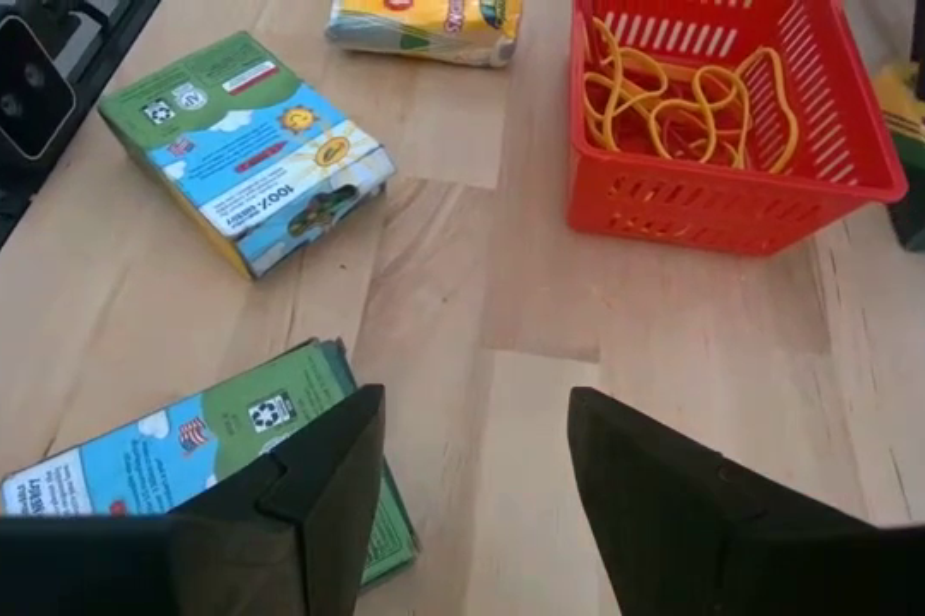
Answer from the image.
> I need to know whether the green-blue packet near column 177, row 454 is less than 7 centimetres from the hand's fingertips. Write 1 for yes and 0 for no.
0
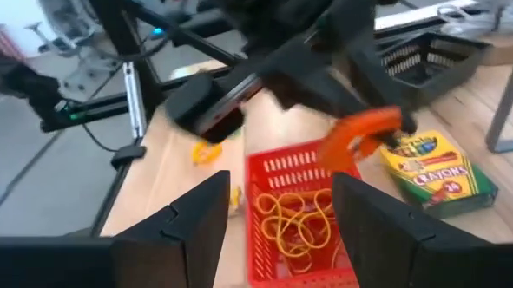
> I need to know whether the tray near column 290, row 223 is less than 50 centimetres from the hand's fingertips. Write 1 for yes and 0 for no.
1
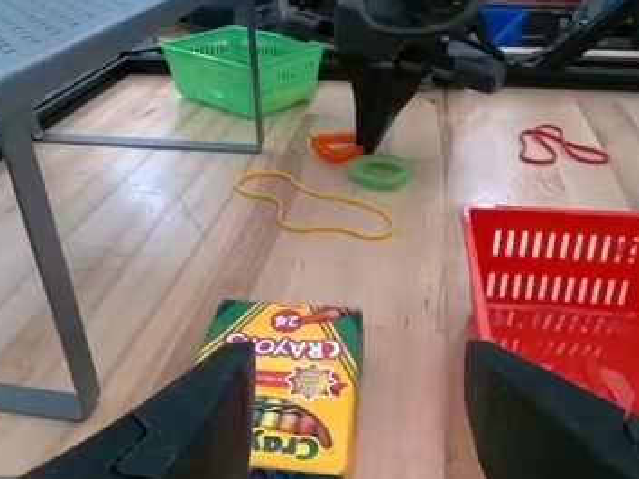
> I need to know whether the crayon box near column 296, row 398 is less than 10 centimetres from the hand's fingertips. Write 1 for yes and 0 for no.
0
